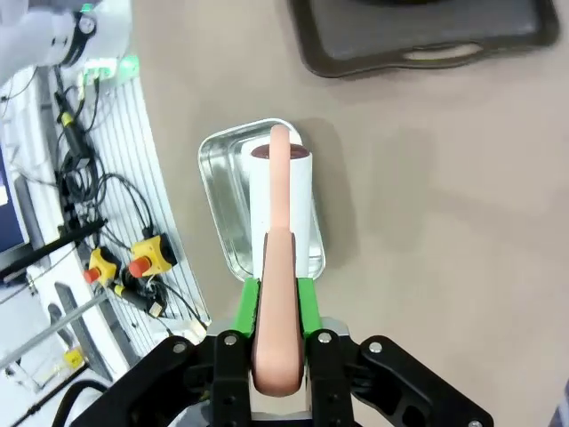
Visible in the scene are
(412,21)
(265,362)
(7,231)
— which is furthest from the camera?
(7,231)

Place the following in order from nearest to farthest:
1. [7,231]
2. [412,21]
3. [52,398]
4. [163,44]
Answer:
[412,21] < [163,44] < [7,231] < [52,398]

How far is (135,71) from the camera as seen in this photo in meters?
0.59

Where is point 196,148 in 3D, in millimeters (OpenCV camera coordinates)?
(-123, -98, 426)

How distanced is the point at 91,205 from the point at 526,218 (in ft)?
3.05

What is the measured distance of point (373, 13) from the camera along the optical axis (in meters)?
0.29

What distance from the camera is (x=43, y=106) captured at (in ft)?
2.33

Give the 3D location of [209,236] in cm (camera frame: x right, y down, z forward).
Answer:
(-11.3, 2.5, 46.5)

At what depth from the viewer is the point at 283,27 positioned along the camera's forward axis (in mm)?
330

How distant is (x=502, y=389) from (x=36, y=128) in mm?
1240

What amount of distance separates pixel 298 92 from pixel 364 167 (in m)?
0.11

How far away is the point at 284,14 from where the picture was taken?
0.32 meters

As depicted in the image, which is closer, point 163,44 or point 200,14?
point 200,14

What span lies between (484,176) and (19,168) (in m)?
1.24

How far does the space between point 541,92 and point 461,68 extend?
9.7 centimetres

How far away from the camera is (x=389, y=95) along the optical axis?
315mm

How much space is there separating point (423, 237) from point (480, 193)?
8.4 cm

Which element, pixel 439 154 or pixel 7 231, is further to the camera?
pixel 7 231

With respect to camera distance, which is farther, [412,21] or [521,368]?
[521,368]

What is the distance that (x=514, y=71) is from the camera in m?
0.25

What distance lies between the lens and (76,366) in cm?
99.6

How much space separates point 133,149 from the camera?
0.66 metres

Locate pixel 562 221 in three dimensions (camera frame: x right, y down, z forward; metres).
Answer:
(0.321, 0.002, 0.277)
